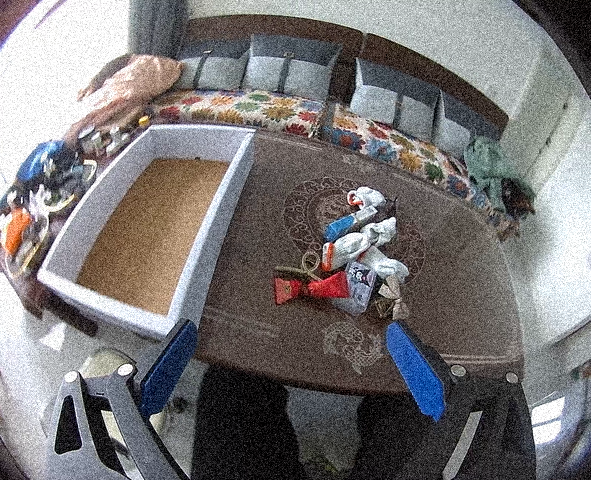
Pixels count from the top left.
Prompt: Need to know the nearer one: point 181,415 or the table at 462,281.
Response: table at 462,281

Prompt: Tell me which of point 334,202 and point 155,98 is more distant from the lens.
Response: point 155,98

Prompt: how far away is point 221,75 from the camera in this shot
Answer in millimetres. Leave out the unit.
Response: 1054

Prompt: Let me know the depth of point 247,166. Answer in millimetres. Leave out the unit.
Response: 518

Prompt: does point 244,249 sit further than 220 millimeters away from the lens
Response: Yes.

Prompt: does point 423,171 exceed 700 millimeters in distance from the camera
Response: Yes.

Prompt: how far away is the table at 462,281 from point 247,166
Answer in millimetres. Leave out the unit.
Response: 631

